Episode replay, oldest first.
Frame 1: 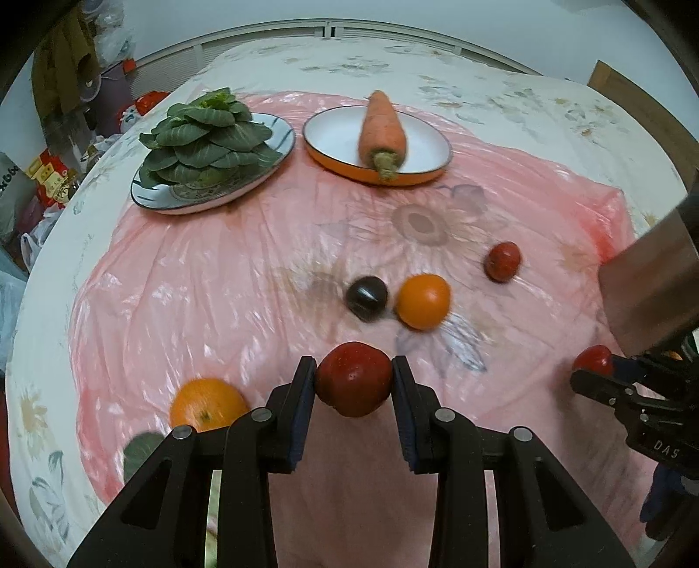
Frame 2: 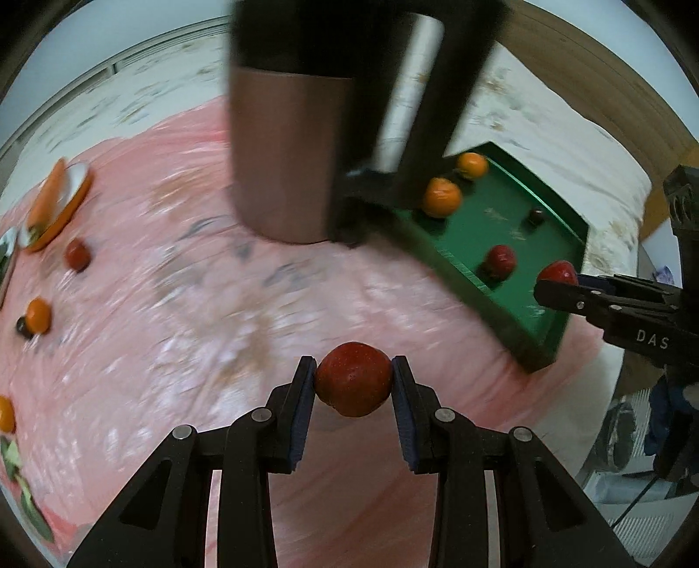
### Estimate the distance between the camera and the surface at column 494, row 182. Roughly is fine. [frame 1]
About 0.27 m.

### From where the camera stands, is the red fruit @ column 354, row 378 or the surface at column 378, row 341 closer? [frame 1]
Pretty sure it's the red fruit @ column 354, row 378.

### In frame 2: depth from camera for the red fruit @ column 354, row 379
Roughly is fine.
Estimated at 0.10 m.

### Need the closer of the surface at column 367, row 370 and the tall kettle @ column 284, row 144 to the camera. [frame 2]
Should be the surface at column 367, row 370.

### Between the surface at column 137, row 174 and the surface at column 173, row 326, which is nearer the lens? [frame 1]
The surface at column 173, row 326 is closest.

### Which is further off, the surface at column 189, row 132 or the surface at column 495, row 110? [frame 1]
The surface at column 495, row 110 is more distant.

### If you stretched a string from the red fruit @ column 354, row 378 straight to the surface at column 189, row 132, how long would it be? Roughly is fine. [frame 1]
They're about 0.21 m apart.

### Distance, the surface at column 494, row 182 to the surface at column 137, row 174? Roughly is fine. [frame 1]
About 0.42 m apart.

